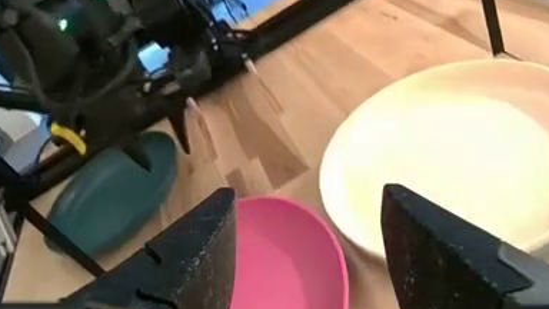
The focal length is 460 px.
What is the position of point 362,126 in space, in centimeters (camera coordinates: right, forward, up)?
(7.4, 39.2, 2.4)

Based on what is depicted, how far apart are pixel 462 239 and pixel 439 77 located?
33.8 centimetres

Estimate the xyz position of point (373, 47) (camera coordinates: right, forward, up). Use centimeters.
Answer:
(13.0, 60.5, 14.0)

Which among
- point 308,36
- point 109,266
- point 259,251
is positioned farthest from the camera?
point 308,36

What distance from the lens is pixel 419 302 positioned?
0.09 m

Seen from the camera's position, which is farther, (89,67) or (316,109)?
(316,109)

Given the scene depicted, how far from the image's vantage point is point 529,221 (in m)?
0.29

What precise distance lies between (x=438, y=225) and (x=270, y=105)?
0.54 metres

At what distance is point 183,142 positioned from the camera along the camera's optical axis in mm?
533

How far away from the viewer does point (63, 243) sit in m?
0.40

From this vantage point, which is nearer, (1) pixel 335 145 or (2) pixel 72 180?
(1) pixel 335 145

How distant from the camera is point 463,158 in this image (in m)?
0.34

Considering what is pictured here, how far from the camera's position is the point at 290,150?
52.8 cm

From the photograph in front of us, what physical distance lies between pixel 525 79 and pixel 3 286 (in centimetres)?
63.2

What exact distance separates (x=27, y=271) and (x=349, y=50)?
0.51 meters

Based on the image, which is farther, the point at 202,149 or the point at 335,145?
the point at 202,149

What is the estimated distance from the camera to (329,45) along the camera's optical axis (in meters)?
0.67

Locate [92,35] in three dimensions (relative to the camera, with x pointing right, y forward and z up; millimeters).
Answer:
(-165, 411, 108)

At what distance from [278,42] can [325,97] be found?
0.21m

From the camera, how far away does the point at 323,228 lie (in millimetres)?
322

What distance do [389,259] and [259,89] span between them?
0.58 m

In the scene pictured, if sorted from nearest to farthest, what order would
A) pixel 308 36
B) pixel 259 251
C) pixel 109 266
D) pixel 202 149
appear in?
pixel 259 251 < pixel 109 266 < pixel 202 149 < pixel 308 36

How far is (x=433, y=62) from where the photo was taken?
0.53 m
